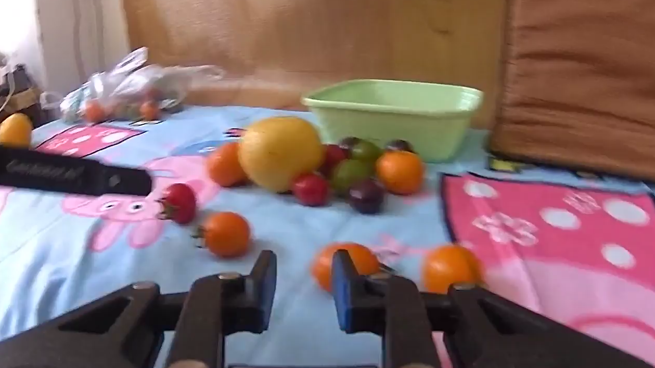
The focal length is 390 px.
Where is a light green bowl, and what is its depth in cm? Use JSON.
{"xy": [425, 114], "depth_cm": 31.6}
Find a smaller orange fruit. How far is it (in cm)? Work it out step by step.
Position in the image: (399, 170)
Edge pixels: (376, 173), (424, 173)
Apparent span = 424 - 376 = 48 px
Physical span ≈ 3.7 cm
Distance from the camera = focal length × physical span / apparent span = 390 × 3.7 / 48 = 30.1 cm
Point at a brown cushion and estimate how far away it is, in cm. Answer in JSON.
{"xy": [616, 63], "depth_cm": 34.5}
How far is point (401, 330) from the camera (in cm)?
6.9
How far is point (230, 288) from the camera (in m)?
0.10
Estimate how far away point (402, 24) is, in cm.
48.9
